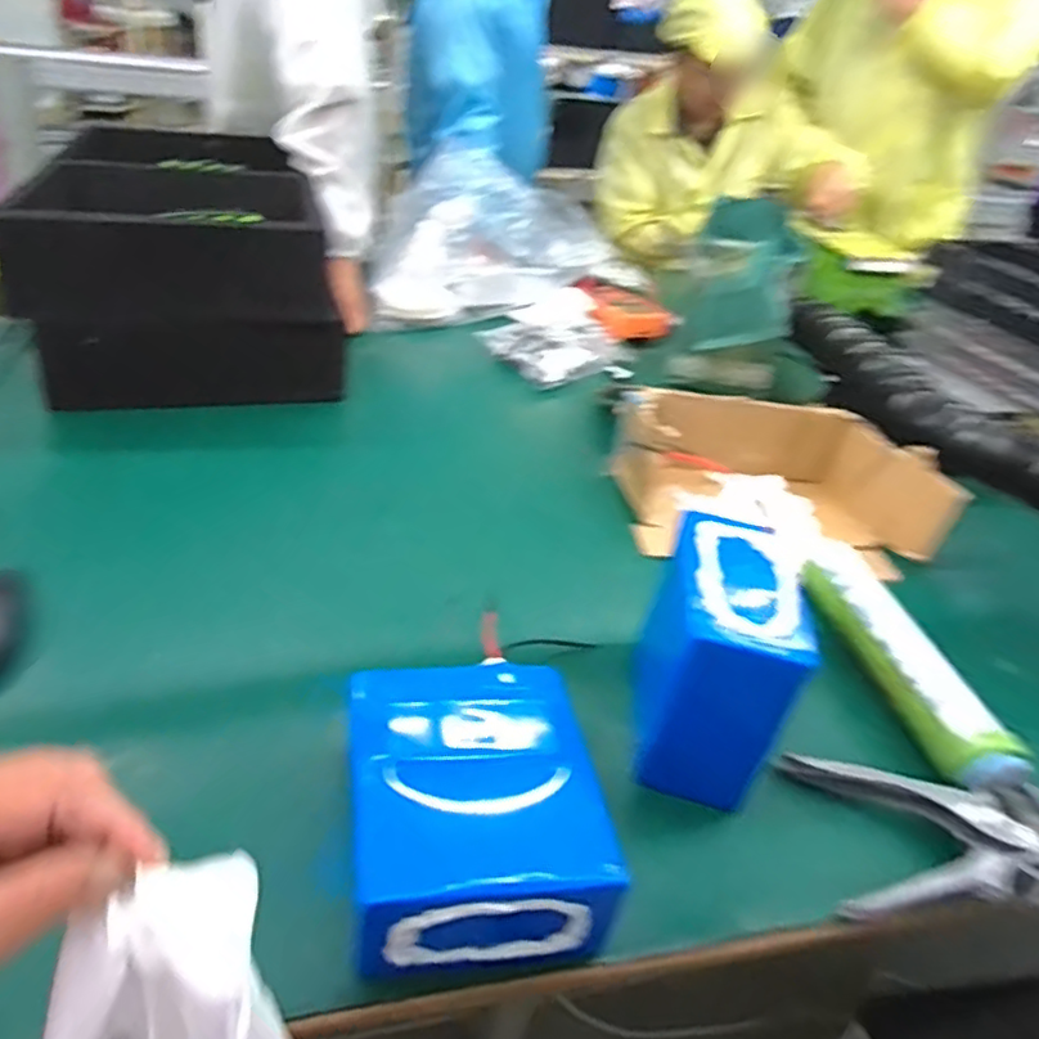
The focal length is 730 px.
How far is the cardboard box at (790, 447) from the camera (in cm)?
80.9
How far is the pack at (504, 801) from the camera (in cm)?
45.0
